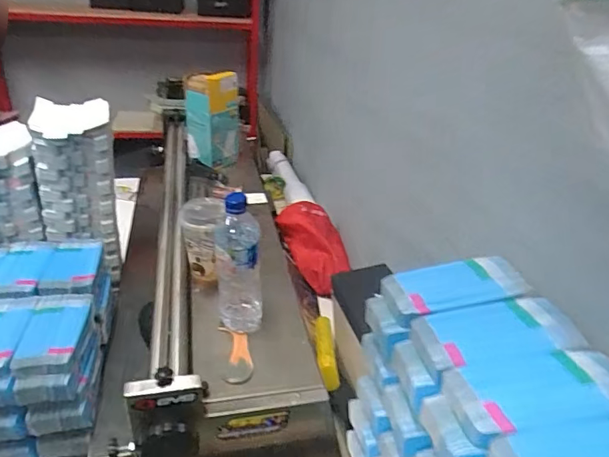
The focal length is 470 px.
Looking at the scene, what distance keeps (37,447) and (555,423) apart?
0.673 m

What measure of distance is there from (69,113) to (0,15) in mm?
1262

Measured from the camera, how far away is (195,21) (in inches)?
79.87

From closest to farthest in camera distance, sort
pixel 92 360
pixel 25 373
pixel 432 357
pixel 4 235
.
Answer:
pixel 432 357 < pixel 25 373 < pixel 92 360 < pixel 4 235

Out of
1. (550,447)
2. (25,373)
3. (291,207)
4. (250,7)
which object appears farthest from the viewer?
(250,7)

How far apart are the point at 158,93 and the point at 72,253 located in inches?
55.66

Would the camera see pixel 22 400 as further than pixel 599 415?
Yes

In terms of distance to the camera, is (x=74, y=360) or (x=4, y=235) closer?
(x=74, y=360)

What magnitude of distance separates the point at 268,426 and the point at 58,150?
584mm

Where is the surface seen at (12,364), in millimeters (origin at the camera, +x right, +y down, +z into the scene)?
(-384, 179, 618)

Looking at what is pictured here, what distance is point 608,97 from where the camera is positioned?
0.277 metres

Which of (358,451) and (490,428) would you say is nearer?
(490,428)

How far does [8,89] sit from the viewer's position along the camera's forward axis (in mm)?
1994

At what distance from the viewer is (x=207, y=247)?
77.4cm

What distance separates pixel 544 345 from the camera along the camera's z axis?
0.425 m

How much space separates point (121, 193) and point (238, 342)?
95.9 cm

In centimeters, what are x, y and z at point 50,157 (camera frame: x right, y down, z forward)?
(-44.8, -12.5, 82.2)

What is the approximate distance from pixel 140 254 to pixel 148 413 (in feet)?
2.838

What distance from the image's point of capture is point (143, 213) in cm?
133.7

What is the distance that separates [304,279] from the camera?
1082 millimetres

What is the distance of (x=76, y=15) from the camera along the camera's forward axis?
184.2cm

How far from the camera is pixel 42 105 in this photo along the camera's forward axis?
0.883 m

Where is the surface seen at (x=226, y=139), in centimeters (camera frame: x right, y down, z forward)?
(-20.3, -23.0, 120.9)
